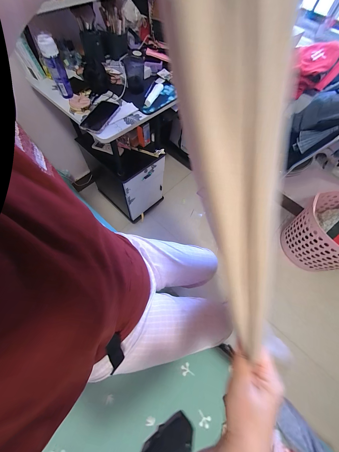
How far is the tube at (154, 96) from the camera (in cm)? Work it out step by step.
Edge pixels: (161, 83), (145, 106)
Physical span ≈ 11.0 cm
Apparent span = √((161 - 145)² + (106 - 83)²) = 28 px
Focal length ≈ 180 px
Distance from the camera = focal length · physical span / apparent span = 180 · 11.0 / 28 = 70.7 cm
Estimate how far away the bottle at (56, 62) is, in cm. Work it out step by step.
Edge pixels: (42, 32), (68, 99)
Physical span ≈ 24.1 cm
Apparent span = √((68 - 42)² + (99 - 32)²) = 72 px
Distance from the camera = focal length · physical span / apparent span = 180 · 24.1 / 72 = 60.2 cm
